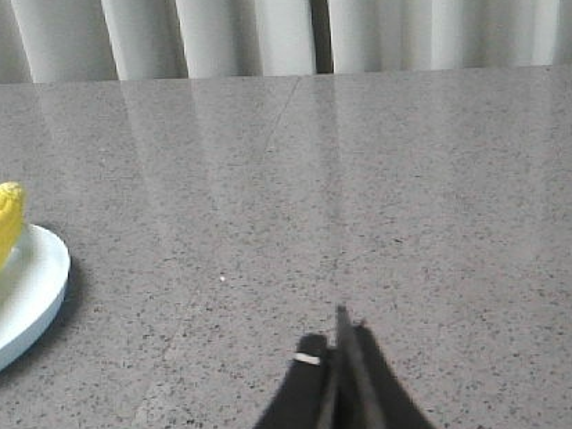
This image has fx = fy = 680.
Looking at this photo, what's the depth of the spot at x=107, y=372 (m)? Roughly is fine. 0.37 m.
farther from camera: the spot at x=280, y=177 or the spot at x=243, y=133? The spot at x=243, y=133.
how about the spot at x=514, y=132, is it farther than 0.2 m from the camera Yes.
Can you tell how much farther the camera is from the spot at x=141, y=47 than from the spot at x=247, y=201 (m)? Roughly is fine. 0.29 m.
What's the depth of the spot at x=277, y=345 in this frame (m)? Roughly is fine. 0.37 m.
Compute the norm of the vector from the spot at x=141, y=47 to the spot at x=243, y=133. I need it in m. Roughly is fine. 0.25 m.
